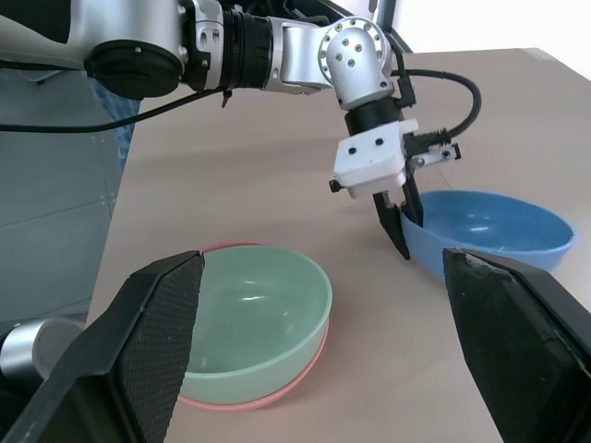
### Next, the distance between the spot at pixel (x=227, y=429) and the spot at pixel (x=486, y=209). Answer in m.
0.302

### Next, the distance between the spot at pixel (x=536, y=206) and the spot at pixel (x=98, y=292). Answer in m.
0.412

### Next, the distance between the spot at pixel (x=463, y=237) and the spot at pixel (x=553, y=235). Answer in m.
0.074

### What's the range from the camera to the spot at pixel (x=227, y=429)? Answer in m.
0.251

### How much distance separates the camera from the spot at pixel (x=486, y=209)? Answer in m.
0.355

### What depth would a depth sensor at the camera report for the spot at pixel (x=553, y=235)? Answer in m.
0.319

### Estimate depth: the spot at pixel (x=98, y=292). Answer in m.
0.329

